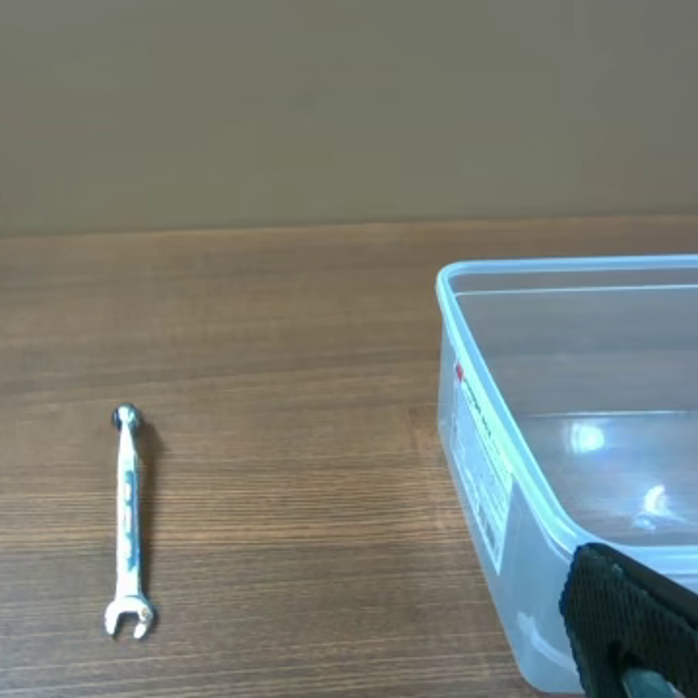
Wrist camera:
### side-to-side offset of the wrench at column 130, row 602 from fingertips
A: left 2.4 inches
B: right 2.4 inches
A

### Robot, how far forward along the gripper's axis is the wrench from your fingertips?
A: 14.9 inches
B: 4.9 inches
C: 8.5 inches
B

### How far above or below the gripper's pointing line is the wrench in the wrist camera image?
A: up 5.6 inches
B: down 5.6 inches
B

